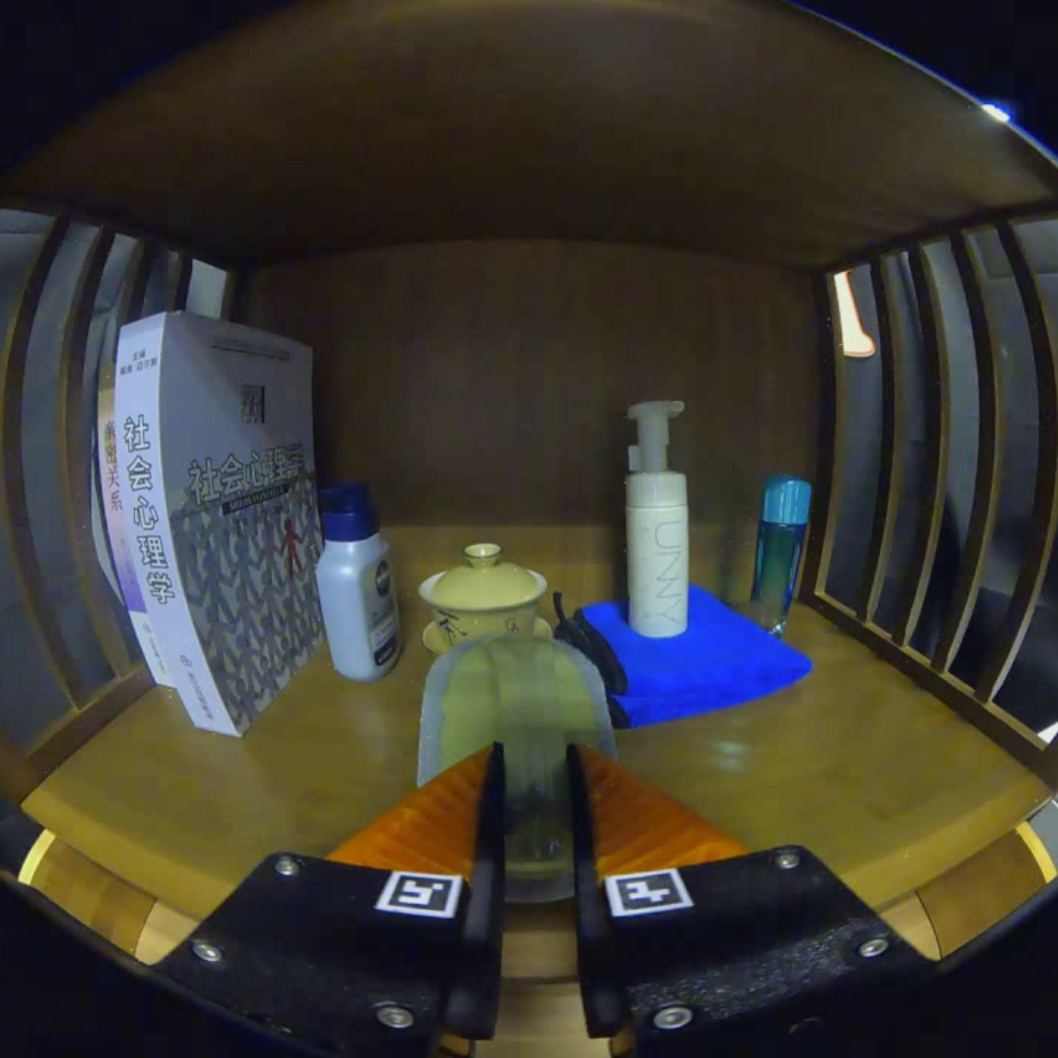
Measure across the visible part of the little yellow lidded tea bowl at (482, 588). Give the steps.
Real size ~ 7.4 cm
Edge pixels: (428, 603), (545, 583)
Size in the image = sqrt((545 - 428)**2 + (603 - 583)**2) = 119 px
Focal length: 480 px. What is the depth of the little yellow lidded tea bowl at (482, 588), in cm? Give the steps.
Depth = focal length * real size / size in the image = 480 * 7.4 / 119 = 29.8 cm
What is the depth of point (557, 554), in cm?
39.7
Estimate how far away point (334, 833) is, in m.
0.157
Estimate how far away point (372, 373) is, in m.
0.351
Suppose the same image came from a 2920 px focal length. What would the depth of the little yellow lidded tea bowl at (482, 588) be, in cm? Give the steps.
Depth = focal length * real size / size in the image = 2920 * 7.4 / 119 = 181.6 cm
